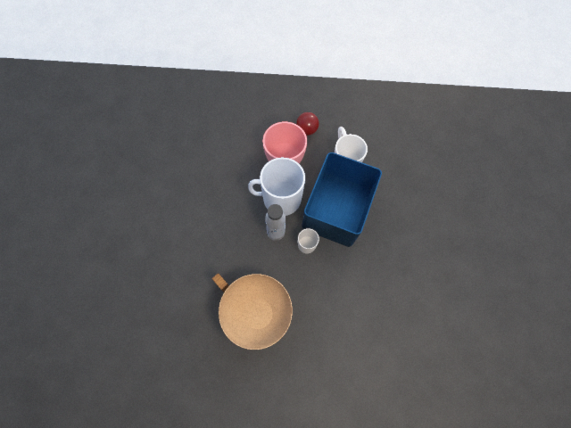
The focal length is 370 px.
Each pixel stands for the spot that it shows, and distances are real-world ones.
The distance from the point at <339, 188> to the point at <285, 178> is 132 mm.
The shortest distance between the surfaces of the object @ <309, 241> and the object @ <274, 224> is 34 mm.
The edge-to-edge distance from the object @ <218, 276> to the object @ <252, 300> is 10 mm.
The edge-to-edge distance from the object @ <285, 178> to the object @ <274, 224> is 17 mm.
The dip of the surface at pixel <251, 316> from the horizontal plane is 0 deg.
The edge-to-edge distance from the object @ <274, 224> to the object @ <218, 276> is 139 mm.
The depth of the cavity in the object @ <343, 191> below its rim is 98 mm.
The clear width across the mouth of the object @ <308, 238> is 43 mm.
